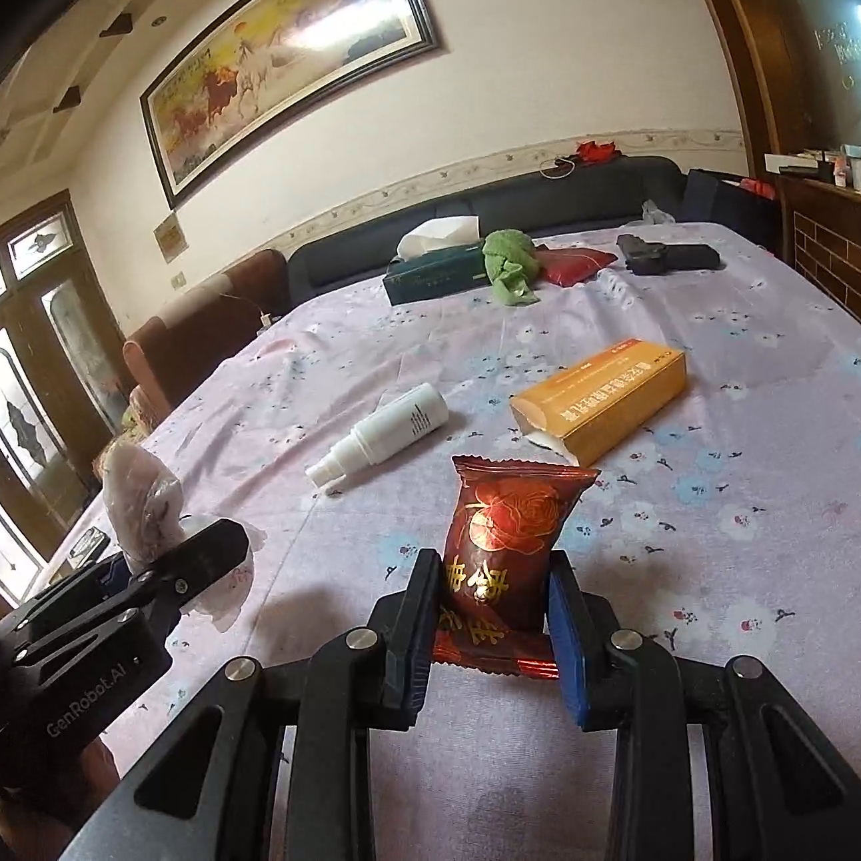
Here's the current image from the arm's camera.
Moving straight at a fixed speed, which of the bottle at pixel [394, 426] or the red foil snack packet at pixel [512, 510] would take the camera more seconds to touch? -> The bottle
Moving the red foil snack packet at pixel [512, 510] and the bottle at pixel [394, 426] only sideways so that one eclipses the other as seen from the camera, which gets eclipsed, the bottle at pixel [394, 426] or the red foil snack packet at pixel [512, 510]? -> The bottle
